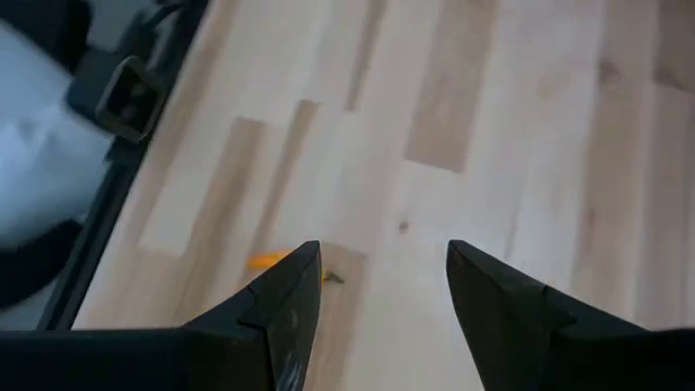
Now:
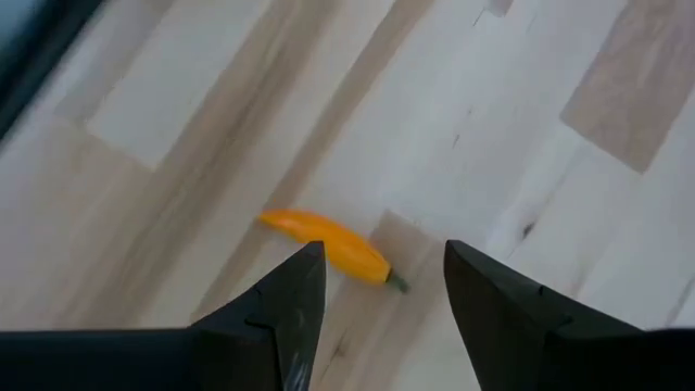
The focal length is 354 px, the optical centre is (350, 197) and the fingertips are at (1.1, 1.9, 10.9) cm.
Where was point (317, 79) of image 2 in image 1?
[259, 179]
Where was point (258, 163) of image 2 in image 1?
[239, 233]
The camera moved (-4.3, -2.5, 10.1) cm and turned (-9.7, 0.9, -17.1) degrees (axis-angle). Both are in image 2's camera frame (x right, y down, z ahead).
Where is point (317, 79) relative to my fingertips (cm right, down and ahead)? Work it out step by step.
Match in image 1: (259, 179)
Lens distortion: small
Corrected for the turn = (259, 179) rotated by (9.7, -0.9, 17.1) degrees = (269, 90)
Disparity in x = 269 - 317 = -48 px
Pixels from centre = 269 - 350 = -81 px
Depth = (focal length · move right - pixels from centre · move ahead) / disparity = (354 · (-4.3) - (-81) · 10.1) / (-48) = (-1522.2 - (-818.1)) / (-48) = -704.1 / (-48) = 14.7 cm
Right of the camera = (x - centre x) · depth / focal length = (317 - 350) · 14.7 / 354 = -1.4 cm
Down from the camera = (y - centre y) · depth / focal length = (79 - 197) · 14.7 / 354 = -4.9 cm
From the fingertips = (right, down, depth) - fingertips = (-1.4, -4.9, 14.7) - (1.1, 1.9, 10.9) = (-2.5, -6.8, 3.8) cm
If I closed now, would that point be between the fingertips? no
